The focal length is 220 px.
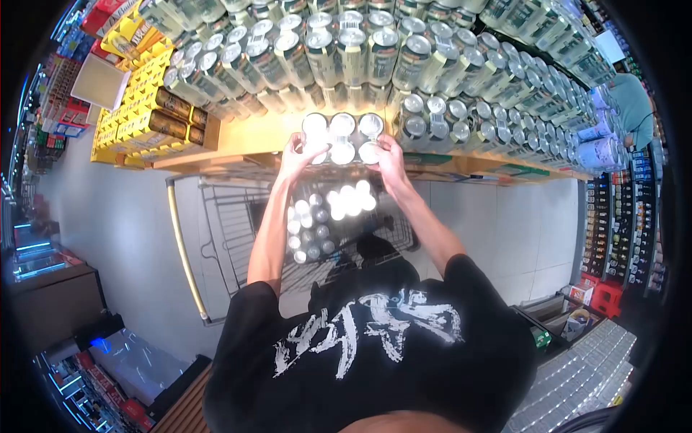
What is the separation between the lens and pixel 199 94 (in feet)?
1.470

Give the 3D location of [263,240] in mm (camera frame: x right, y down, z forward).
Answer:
(-151, 51, 427)

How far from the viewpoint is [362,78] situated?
18.43 inches

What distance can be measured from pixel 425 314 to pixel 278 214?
13.56 inches

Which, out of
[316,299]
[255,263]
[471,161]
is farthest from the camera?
[471,161]

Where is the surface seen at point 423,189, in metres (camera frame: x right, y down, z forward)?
(0.561, -0.167, 1.375)

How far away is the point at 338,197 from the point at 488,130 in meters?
0.603

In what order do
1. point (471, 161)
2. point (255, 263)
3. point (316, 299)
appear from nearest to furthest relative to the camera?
point (255, 263), point (316, 299), point (471, 161)

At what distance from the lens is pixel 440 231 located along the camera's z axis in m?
0.413

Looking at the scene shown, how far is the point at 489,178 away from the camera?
1.059 meters

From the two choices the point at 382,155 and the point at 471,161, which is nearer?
the point at 382,155

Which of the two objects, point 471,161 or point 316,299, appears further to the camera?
point 471,161

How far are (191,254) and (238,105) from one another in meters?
1.419

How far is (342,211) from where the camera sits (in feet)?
2.850

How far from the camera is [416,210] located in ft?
1.382

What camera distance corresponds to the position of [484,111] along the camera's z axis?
475mm

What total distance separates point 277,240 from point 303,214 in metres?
0.441

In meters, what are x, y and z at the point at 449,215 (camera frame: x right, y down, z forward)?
(0.850, 0.007, 1.545)

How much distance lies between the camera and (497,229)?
1.445 metres

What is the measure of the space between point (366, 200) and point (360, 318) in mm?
565

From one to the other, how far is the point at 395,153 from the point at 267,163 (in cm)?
57.4

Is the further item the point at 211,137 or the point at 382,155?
the point at 211,137

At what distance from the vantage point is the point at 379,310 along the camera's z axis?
367 mm
